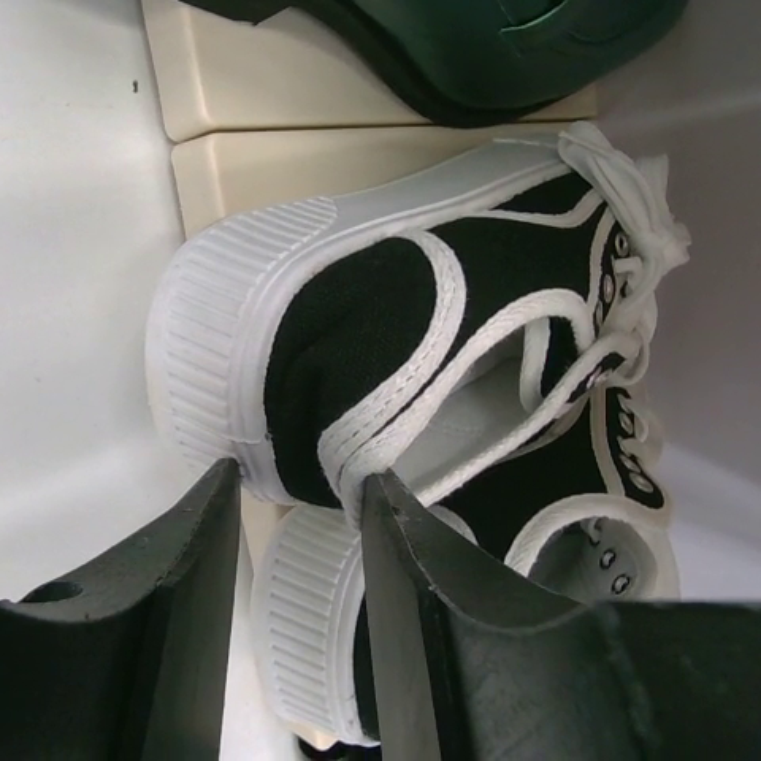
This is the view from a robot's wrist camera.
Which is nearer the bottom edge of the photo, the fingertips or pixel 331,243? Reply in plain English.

The fingertips are nearer the bottom of the photo than pixel 331,243.

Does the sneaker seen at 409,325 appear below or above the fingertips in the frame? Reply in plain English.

The sneaker seen at 409,325 appears above the fingertips in the frame.

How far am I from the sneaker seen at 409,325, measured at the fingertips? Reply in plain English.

From the fingertips, the distance to the sneaker seen at 409,325 comes to 45 mm.

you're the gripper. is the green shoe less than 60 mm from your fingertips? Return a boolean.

False

